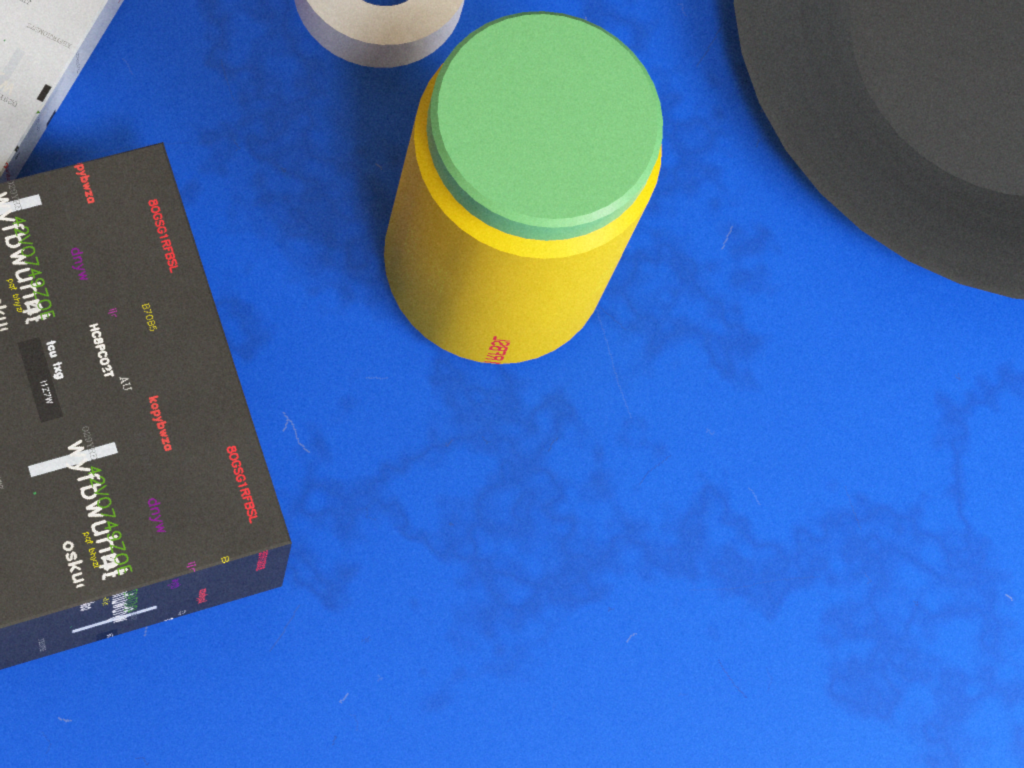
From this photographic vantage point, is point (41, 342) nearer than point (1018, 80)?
Yes

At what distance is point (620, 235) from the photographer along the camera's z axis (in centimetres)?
80.7

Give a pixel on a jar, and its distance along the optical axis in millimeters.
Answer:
(522,185), 784 millimeters

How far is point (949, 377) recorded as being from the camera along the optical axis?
3.031 ft

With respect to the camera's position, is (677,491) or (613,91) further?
(677,491)

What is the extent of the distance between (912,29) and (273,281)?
256 mm

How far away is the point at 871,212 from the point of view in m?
0.917

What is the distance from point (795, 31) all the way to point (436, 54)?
13.0cm

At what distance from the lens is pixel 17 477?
80.6 centimetres

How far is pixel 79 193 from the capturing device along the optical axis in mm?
837

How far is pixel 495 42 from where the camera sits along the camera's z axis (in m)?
0.797

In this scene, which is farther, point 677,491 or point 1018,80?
point 1018,80

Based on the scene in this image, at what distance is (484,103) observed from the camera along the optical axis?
79.0 cm

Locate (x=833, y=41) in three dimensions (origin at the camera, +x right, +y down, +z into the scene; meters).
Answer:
(0.117, -0.125, 0.951)

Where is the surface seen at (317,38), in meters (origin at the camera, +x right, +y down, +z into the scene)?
(-0.069, -0.123, 0.928)

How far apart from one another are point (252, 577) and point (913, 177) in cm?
28.3

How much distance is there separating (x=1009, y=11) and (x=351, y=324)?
0.907 ft

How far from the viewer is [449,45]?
0.937 metres
